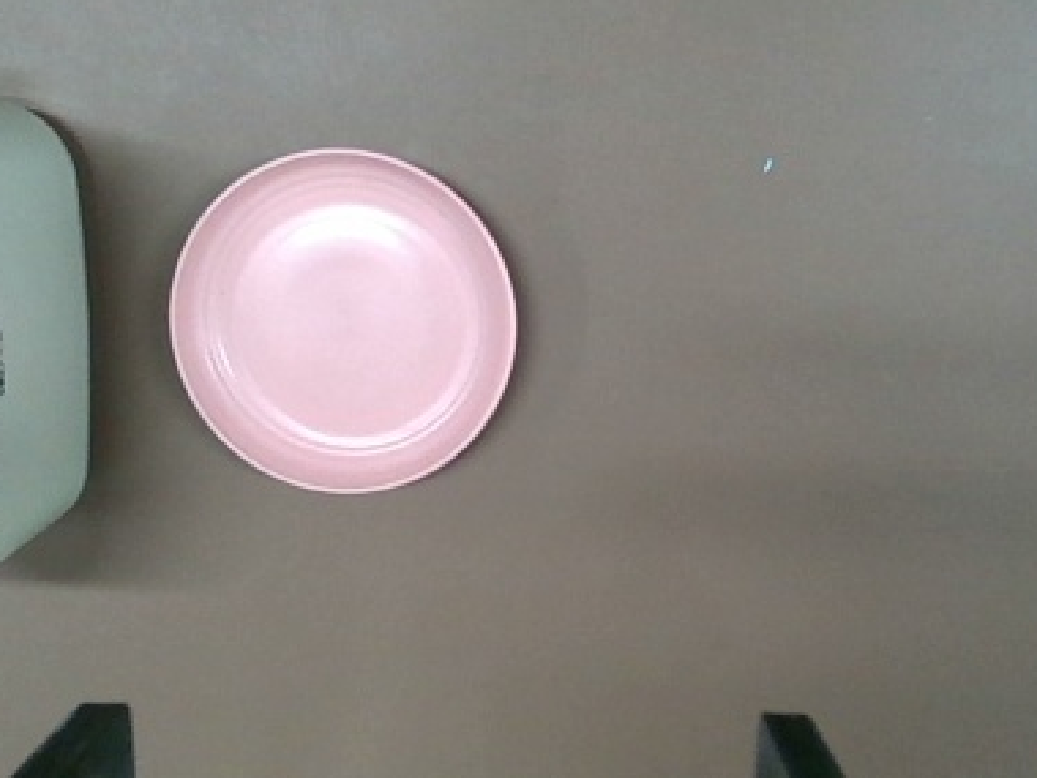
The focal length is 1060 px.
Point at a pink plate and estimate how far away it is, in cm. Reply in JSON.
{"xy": [345, 312], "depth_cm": 62.2}
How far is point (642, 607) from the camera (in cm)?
65.3
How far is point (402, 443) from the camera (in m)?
0.629
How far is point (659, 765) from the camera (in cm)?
67.1
